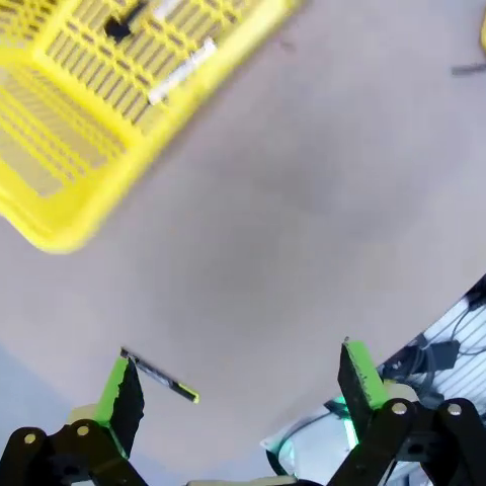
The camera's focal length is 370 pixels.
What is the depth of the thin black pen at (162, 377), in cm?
51.9
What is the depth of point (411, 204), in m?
0.353
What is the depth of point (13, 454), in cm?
8.0
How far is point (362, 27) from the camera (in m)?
0.296
